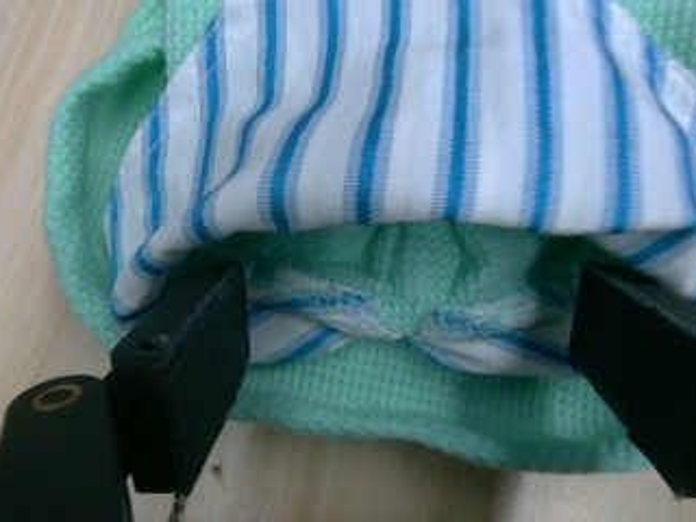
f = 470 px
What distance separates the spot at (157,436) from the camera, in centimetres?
The camera is 6.5 centimetres from the spot at (157,436).

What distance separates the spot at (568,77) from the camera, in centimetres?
The camera is 6.9 centimetres from the spot at (568,77).

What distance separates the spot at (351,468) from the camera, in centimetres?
The camera is 10.9 centimetres from the spot at (351,468).

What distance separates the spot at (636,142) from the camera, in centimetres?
The camera is 6.6 centimetres from the spot at (636,142).

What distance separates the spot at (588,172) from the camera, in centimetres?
The camera is 6.4 centimetres from the spot at (588,172).

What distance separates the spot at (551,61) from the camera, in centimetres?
The camera is 7.0 centimetres from the spot at (551,61).

